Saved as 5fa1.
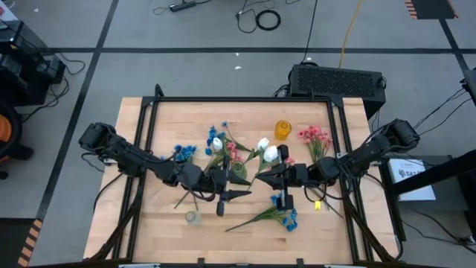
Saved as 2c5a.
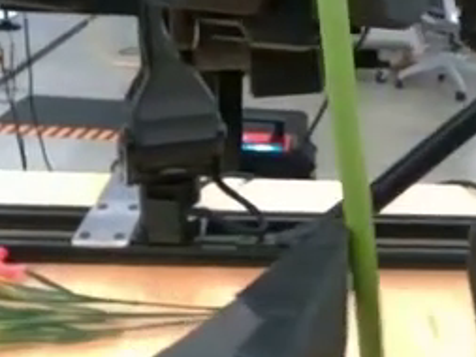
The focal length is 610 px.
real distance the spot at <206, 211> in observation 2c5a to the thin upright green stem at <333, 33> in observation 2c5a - 20.7 inches
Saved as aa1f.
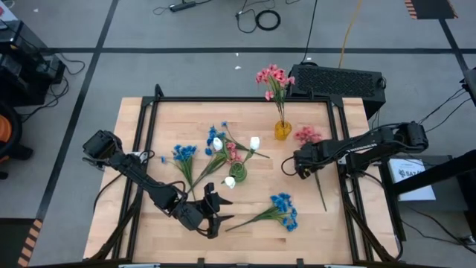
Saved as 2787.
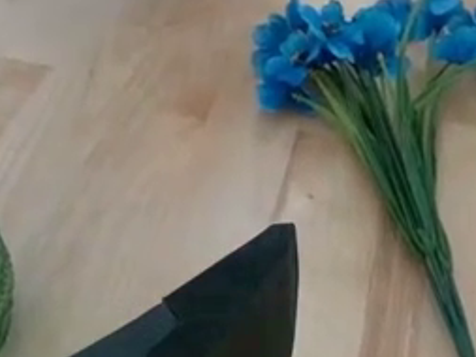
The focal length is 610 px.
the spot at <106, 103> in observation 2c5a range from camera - 139.9 inches
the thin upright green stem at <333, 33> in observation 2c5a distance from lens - 4.0 inches
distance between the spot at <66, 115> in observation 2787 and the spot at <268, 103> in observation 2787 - 4.1 inches
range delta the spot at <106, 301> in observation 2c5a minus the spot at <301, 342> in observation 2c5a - 19.3 inches
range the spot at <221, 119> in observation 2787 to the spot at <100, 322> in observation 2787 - 4.7 inches
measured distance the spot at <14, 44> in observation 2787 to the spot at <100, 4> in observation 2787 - 2.2 inches
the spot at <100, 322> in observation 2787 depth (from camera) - 10.1 inches
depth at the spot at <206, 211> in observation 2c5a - 24.5 inches
